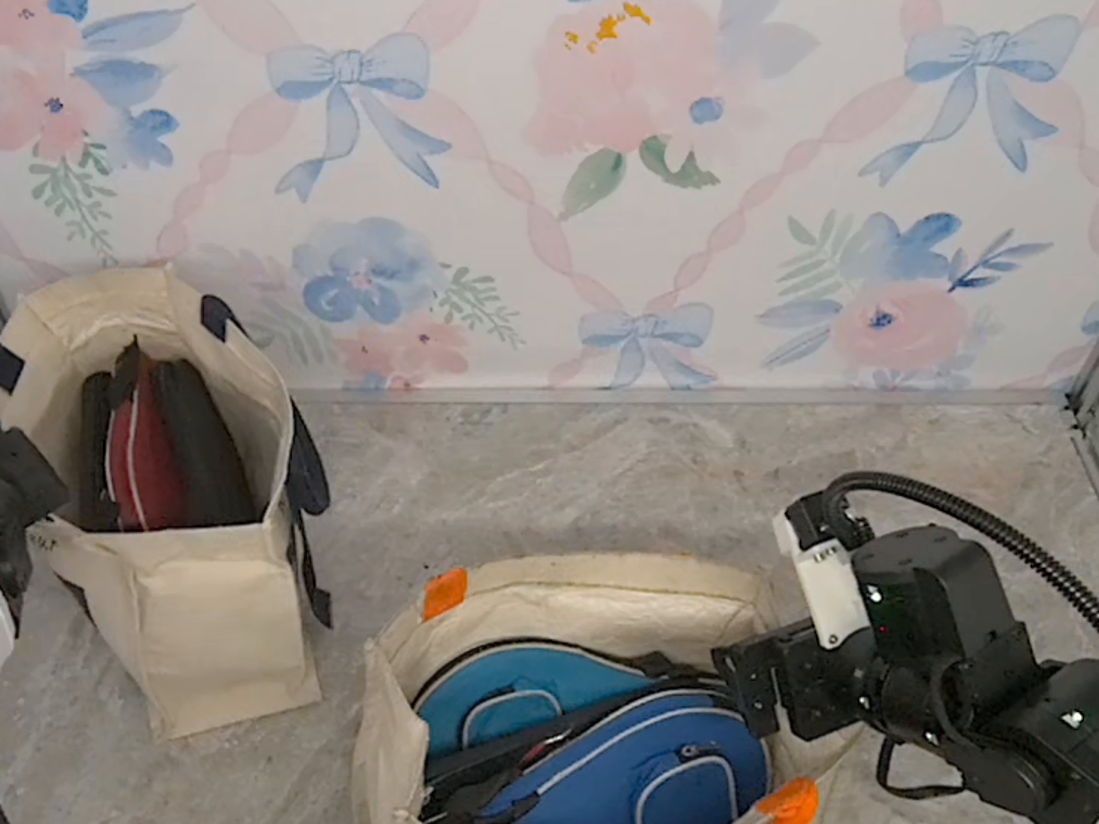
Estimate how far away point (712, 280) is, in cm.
114.7
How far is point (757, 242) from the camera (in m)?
1.114
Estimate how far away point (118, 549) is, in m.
0.818
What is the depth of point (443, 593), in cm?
79.4
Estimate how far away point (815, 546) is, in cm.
67.1
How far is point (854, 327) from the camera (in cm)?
120.0
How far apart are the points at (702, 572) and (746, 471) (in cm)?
38.2
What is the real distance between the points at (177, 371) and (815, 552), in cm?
62.3
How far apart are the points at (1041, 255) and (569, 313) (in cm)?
48.1
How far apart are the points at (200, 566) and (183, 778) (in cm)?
22.5
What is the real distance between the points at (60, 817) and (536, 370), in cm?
66.5
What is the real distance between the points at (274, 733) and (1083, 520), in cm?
83.0
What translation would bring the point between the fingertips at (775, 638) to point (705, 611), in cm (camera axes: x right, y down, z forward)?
-4.3, -1.6, 3.2
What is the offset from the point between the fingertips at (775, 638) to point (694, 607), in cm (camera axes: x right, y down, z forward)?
-5.1, -1.9, 3.4
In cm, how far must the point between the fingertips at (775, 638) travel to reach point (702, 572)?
7.0
